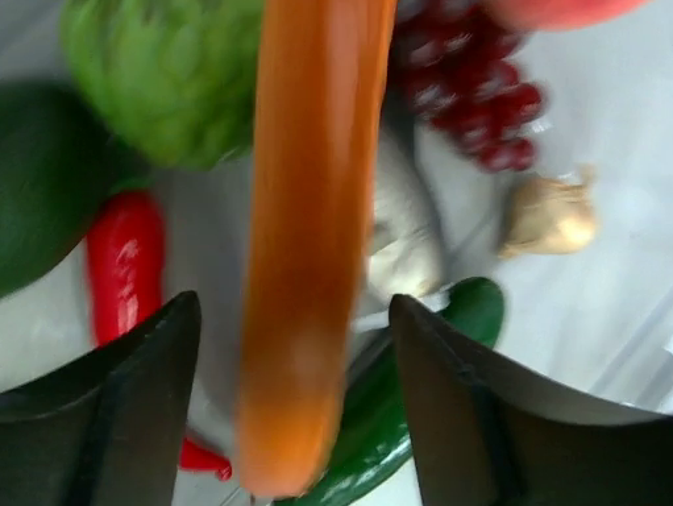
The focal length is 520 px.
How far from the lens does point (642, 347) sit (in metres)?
0.433

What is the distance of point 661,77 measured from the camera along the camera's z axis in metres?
0.353

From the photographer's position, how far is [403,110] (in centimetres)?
23.0

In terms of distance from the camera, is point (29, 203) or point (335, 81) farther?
point (29, 203)

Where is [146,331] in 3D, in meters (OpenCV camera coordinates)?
(-0.040, 0.016, 0.106)

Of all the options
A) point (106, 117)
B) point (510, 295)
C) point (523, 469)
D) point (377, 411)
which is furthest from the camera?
point (510, 295)

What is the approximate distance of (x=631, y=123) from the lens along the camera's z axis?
0.352 m

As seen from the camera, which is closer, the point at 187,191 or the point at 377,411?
the point at 187,191

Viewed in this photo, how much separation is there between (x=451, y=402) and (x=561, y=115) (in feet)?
0.900

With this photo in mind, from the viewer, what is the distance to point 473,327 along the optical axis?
27.6 centimetres

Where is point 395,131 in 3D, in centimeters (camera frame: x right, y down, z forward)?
(2.6, -5.6, 23.3)

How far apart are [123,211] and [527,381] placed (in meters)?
0.146

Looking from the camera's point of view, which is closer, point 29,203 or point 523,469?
point 523,469

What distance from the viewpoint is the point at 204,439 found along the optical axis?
0.261 metres

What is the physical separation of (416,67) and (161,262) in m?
0.129

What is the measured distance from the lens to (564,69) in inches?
12.02

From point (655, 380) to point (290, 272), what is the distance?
450mm

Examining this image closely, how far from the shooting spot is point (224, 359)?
25.0cm

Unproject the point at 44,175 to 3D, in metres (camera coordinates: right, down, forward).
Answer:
(-0.091, -0.024, 0.151)

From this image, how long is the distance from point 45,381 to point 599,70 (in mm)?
349

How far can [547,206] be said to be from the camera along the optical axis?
28.4cm

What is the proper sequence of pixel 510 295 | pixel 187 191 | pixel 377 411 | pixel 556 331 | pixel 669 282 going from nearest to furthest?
pixel 187 191, pixel 377 411, pixel 510 295, pixel 556 331, pixel 669 282
